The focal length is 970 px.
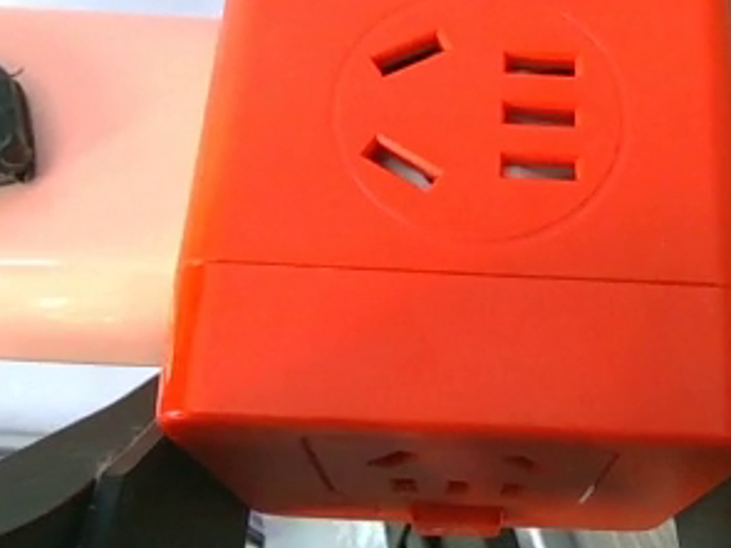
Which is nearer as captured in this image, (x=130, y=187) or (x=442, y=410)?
(x=442, y=410)

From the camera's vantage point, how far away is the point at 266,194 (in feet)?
0.322

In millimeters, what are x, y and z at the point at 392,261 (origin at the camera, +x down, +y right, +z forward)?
(-1, 3, 94)

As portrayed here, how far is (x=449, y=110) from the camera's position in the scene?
0.328ft

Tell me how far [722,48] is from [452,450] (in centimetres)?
5.2

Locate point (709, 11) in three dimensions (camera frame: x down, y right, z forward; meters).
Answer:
(-0.029, 0.038, 0.102)

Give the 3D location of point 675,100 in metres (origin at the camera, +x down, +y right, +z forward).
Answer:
(-0.018, 0.032, 0.098)

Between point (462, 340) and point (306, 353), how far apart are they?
15 millimetres

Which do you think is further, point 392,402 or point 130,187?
point 130,187

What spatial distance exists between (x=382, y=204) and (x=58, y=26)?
50mm

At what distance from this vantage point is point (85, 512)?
0.085 meters

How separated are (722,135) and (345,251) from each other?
40 millimetres

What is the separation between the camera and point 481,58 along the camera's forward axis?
0.102m

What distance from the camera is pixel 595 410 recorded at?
87mm

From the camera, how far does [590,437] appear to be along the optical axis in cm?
8.7

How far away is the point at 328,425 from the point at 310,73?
37 mm

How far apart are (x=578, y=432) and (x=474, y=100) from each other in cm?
3.6

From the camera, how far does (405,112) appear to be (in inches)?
3.94

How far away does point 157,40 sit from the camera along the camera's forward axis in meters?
0.118

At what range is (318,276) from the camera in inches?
3.72
